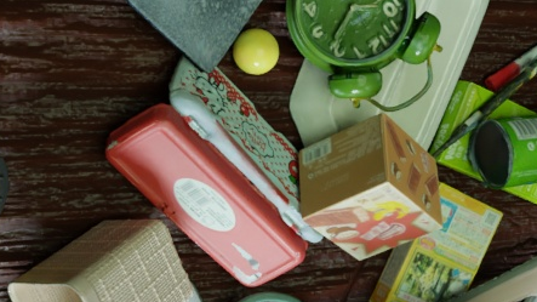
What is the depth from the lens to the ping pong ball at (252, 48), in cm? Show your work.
Opposite edges: (231, 51), (280, 51)
True size across the view ≈ 4.3 cm
Size in the image = 280 - 231 = 49 px
Focal length ≈ 1110 px
Distance from the camera = focal length · true size / size in the image = 1110 · 4.3 / 49 = 97.4 cm
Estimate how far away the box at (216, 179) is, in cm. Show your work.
Opposite edges: (144, 110), (303, 261)
True size across the view ≈ 19.3 cm
Size in the image = √((303 - 144)² + (261 - 110)²) = 219 px
Distance from the camera = focal length · true size / size in the image = 1110 · 19.3 / 219 = 97.8 cm
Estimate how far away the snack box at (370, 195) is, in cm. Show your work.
Opposite edges: (302, 218), (436, 162)
True size across the view ≈ 13.0 cm
Size in the image = √((436 - 302)² + (218 - 162)²) = 145 px
Distance from the camera = focal length · true size / size in the image = 1110 · 13.0 / 145 = 99.5 cm
